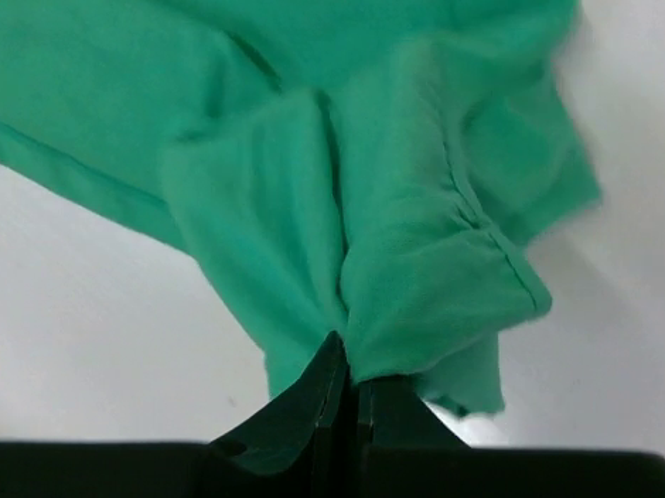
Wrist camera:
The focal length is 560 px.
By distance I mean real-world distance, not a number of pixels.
How far do you reckon the spot at pixel (320, 419) is from the spot at pixel (113, 64)?
Answer: 0.214 m
Let me know the depth of the spot at pixel (26, 180).
Answer: 0.285 m
0.14 m: is the spot at pixel (320, 419) farther than that from the camera? Yes or no?
Answer: No
What's the additional depth of the spot at pixel (113, 64) compared with the spot at pixel (454, 258)?
Answer: 0.104 m
